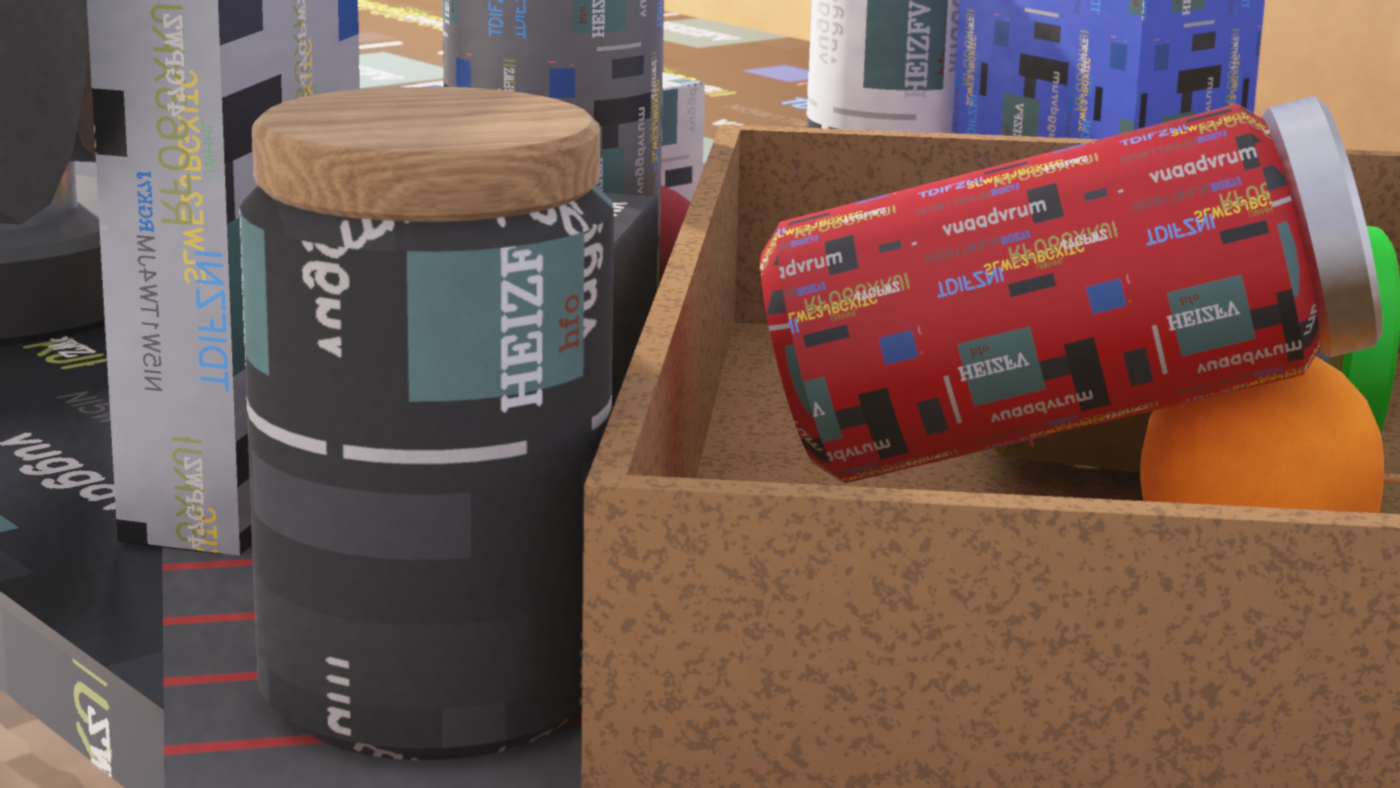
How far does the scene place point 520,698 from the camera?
1.717 ft

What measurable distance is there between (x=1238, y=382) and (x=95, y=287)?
17.21 inches

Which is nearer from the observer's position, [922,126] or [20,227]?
[20,227]

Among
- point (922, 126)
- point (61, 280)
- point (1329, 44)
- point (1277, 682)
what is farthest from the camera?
point (1329, 44)

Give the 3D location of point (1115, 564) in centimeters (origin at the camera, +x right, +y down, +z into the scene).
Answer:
(8.5, 3.5, 47.9)

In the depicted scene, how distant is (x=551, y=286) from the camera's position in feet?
1.637

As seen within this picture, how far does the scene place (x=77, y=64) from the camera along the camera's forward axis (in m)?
0.643

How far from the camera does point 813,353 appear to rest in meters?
0.566

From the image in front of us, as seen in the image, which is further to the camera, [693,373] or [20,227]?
[20,227]

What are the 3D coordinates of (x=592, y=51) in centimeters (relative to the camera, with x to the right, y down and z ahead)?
(-3.6, -11.3, 77.2)

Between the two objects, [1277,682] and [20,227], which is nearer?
[1277,682]

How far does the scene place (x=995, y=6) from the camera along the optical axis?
0.890 metres

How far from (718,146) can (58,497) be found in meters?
0.259

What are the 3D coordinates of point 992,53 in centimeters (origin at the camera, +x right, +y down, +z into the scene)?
(11.2, -13.1, 89.6)

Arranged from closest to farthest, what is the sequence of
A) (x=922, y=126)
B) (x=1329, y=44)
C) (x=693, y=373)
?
(x=693, y=373)
(x=922, y=126)
(x=1329, y=44)

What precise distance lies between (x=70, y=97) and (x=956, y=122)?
15.42 inches

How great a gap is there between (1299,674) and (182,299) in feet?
1.004

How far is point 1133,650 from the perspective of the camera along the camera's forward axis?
0.484m

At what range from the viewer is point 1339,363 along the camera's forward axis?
657 millimetres

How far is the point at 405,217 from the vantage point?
486 mm

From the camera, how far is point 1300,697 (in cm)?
48.5

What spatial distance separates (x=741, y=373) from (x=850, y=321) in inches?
9.27

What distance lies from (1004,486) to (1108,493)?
3.1 centimetres
